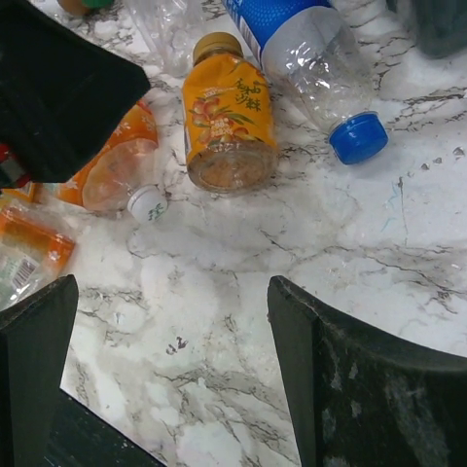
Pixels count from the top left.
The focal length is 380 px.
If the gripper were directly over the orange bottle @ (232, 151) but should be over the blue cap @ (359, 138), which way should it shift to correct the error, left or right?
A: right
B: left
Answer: A: right
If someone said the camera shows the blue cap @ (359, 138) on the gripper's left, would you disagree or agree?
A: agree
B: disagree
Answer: B: disagree
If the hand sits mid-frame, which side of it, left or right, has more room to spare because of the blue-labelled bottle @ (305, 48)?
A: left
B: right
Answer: A: left
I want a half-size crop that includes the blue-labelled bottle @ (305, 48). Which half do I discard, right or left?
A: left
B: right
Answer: A: left
